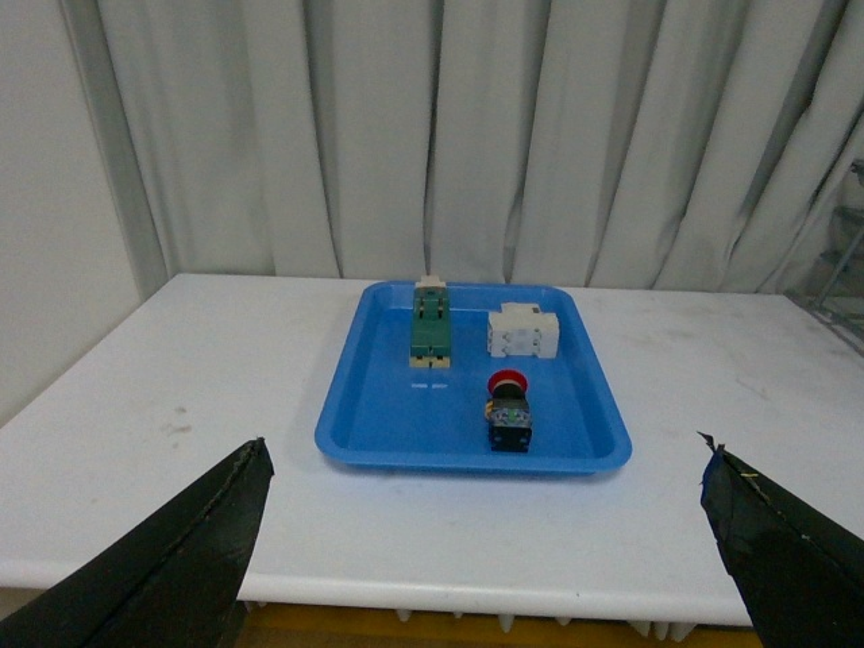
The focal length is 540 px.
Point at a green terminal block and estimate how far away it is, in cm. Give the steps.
Position in the image: (429, 320)
Edge pixels: (412, 321), (450, 321)
Apparent size = 450 − 412 = 38 px
True size ≈ 4.2 cm
Distance from the camera = focal length × true size / apparent size = 540 × 4.2 / 38 = 59.7 cm
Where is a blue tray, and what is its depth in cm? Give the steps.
Position in the image: (392, 415)
Edge pixels: (336, 373), (605, 382)
Apparent size = √((605 − 336)² + (382 − 373)²) = 269 px
True size ≈ 25.7 cm
Distance from the camera = focal length × true size / apparent size = 540 × 25.7 / 269 = 51.6 cm
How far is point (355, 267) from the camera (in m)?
0.742
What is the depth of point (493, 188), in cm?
66.3
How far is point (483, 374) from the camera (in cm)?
56.9
